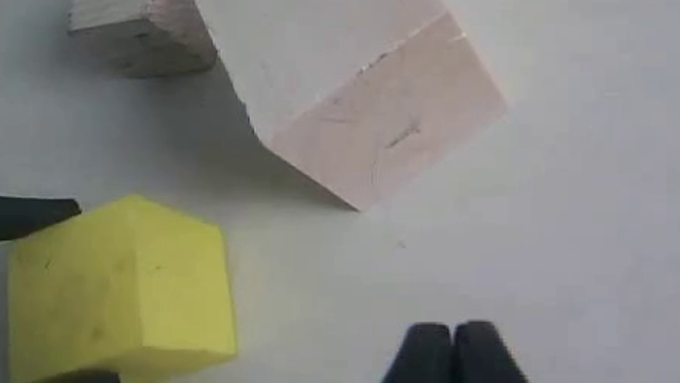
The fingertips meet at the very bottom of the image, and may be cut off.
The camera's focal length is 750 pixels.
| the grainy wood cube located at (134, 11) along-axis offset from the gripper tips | 0.231 m |
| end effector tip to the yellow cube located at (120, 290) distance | 0.188 m |
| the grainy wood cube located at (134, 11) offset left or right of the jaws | left by 0.132 m |
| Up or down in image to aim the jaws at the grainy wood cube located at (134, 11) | up |
